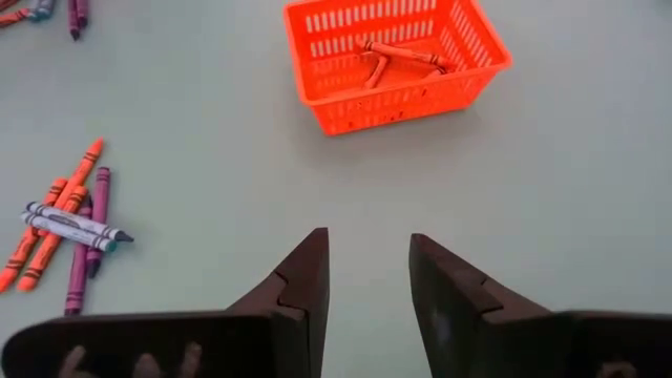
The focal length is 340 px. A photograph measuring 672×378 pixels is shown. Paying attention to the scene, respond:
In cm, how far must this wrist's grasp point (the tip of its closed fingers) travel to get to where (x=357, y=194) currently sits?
15.3

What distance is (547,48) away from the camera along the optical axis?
12.49 inches

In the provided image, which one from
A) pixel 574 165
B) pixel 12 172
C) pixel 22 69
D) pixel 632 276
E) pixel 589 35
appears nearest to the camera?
pixel 632 276

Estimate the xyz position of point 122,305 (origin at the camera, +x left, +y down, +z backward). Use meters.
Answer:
(0.149, 0.080, -0.234)

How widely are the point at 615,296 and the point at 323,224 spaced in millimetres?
196

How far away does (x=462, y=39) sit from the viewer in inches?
11.30

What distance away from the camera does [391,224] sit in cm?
24.8

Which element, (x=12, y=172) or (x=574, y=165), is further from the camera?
(x=12, y=172)

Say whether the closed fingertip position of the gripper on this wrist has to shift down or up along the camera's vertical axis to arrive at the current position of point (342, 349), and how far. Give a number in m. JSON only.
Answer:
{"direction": "down", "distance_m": 0.081}

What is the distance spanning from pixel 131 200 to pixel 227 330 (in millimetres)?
281

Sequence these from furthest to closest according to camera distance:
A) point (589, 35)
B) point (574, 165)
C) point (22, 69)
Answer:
point (22, 69), point (589, 35), point (574, 165)

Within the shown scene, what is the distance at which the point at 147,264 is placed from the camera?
0.809ft

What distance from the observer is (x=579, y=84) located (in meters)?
0.296

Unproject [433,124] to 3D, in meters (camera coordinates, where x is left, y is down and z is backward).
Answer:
(-0.080, -0.055, -0.287)

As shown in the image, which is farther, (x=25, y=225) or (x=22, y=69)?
(x=22, y=69)

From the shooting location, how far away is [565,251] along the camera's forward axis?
0.755ft

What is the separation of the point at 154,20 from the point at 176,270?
297mm

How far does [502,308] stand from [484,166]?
0.735 ft

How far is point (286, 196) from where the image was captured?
0.265 m

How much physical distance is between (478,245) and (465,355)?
0.184 meters

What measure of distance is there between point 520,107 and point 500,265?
0.142 metres

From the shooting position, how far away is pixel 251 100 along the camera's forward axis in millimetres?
314

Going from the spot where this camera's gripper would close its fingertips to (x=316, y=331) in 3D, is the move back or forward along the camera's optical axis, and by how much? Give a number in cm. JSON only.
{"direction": "back", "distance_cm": 2.8}

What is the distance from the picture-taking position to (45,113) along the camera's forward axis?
323 millimetres

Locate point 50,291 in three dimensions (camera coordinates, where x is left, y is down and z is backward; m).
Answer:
(0.205, 0.072, -0.241)

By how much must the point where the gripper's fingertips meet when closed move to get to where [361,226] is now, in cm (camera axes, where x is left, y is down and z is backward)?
(-0.7, 0.8, -14.0)

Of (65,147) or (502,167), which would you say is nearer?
(502,167)
